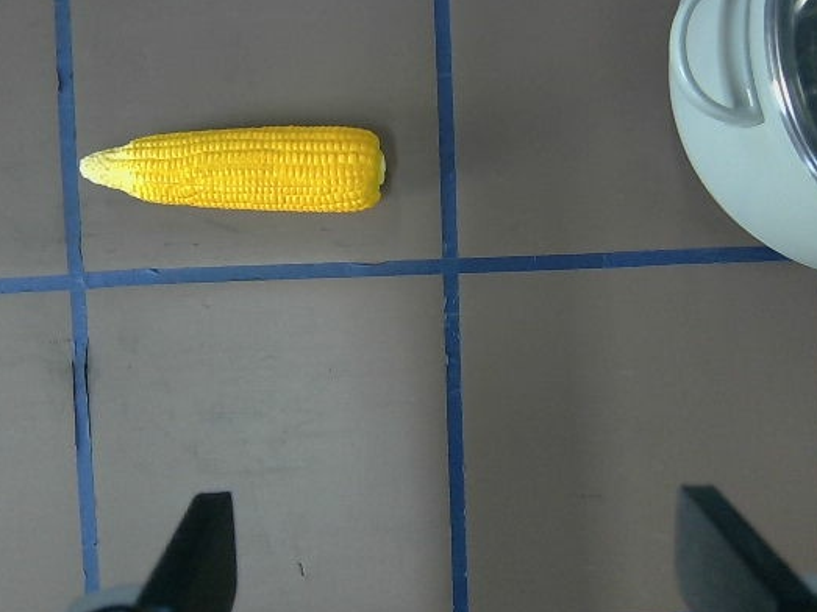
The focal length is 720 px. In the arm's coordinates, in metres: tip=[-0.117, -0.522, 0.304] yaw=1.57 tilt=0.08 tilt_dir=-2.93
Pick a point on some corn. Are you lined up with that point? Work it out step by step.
Corn: at (283, 169)
Going straight down, the gripper lands at: (421, 324)
Offset right in the image ~ -0.079 m
Offset up in the image ~ 0.096 m
Image right, in the arm's axes = (cos(yaw), sin(yaw)) = (cos(1.57), sin(1.57)) = (0.001, 1.000)
Image up, in the arm's axes = (-sin(yaw), cos(yaw)) = (-1.000, 0.001)
Move = offset right * image right + offset up * image up = -0.079 * (0.001, 1.000) + 0.096 * (-1.000, 0.001) = (-0.096, -0.079) m
Target = tip + move = (-0.117, -0.522) + (-0.096, -0.079) = (-0.213, -0.601) m
Length of the move = sqrt((-0.096)**2 + (-0.079)**2) = 0.124 m
Lined up (within 0.02 m)? 0.124 >= 0.02, so no
